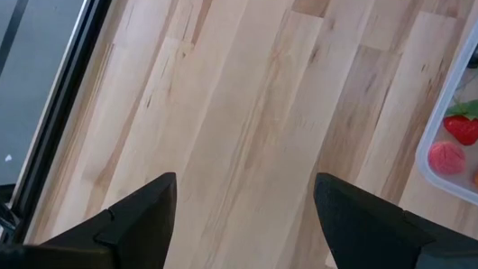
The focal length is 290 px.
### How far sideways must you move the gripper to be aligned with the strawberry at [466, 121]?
200 millimetres right

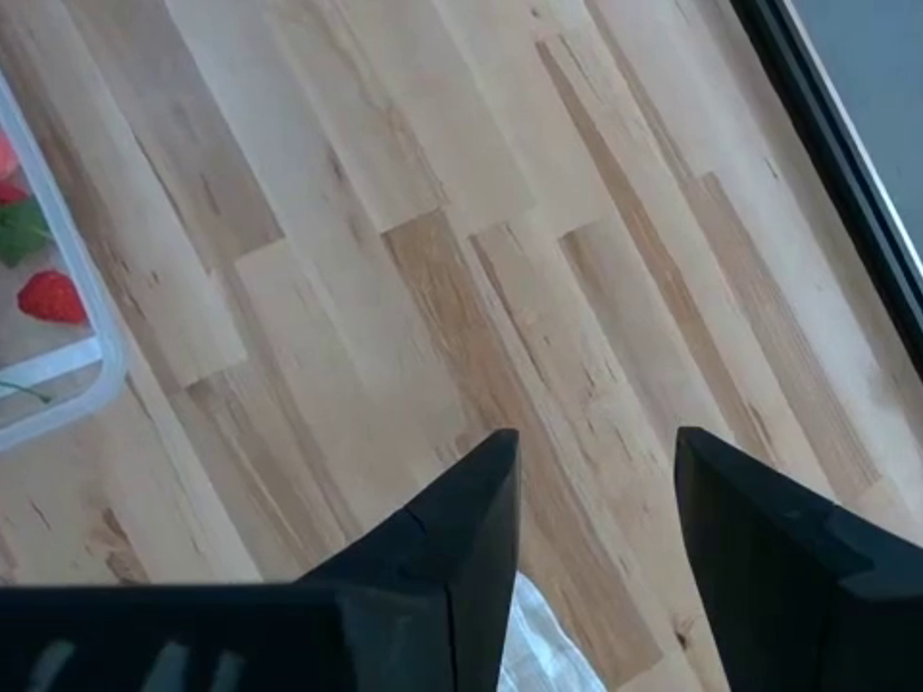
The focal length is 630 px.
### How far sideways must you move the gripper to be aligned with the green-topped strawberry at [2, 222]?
257 millimetres left

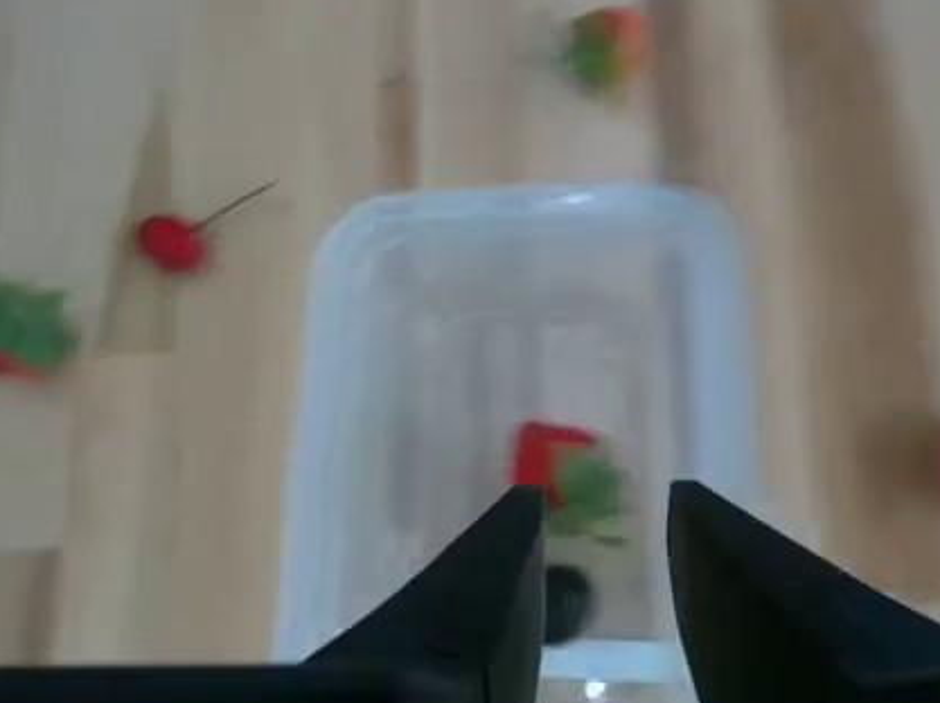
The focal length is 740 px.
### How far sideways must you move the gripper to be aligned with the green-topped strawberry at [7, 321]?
203 millimetres left

